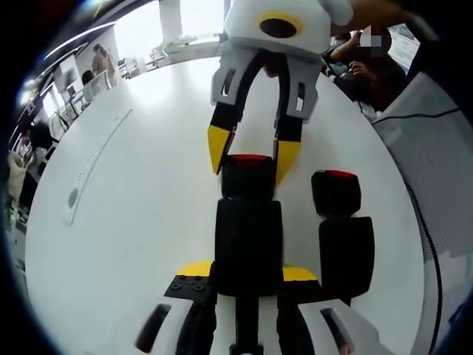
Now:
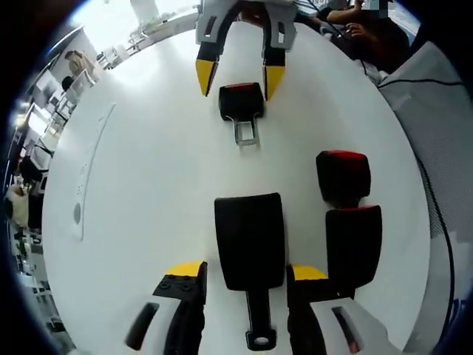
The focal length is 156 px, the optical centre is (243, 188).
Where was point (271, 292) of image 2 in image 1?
[261, 302]
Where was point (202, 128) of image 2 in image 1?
hidden
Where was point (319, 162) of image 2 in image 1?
[314, 180]
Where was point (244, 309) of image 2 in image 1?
[231, 319]
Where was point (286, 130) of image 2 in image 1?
hidden
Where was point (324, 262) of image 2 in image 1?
[317, 273]
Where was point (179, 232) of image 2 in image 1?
[175, 230]
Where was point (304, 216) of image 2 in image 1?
[298, 227]
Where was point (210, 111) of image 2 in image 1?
hidden
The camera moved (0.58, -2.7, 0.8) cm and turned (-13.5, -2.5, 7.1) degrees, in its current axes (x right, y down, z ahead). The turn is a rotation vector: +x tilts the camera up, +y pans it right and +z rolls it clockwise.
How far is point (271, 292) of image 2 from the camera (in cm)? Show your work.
In image 1: (261, 302)
Lens distortion: too large to triangulate
Depth ≈ 11.2 cm
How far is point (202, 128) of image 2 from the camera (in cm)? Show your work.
In image 1: hidden, so can't triangulate
Depth ≈ 16.0 cm
